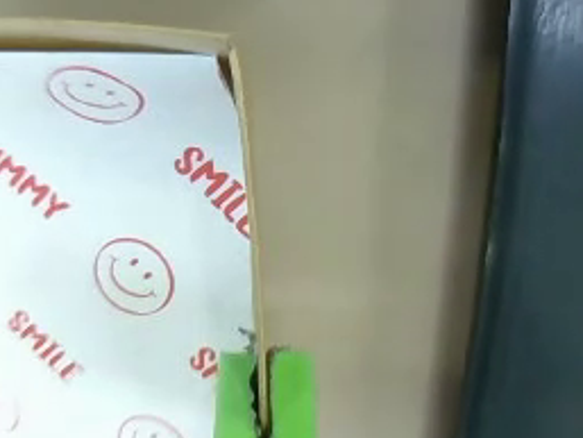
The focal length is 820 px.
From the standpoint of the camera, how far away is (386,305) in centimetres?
33.8

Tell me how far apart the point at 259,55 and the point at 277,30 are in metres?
0.011

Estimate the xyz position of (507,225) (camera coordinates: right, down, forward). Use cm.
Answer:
(8.6, 0.3, 32.2)

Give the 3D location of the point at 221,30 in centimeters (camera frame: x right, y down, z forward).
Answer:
(-2.5, -6.8, 29.2)

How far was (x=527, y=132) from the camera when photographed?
1.011 ft

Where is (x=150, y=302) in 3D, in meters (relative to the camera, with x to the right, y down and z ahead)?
(-0.026, 0.016, 0.149)

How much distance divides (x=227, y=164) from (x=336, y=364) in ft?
0.747

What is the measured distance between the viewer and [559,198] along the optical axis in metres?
0.320

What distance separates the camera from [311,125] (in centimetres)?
30.7

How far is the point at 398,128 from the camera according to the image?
1.009 ft

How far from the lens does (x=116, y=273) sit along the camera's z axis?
0.484 ft

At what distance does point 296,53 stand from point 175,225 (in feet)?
0.549

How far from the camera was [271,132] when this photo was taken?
0.308m

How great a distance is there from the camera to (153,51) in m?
0.129

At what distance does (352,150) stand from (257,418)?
0.198 m

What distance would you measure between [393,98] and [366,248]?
62mm

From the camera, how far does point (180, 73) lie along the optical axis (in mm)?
129
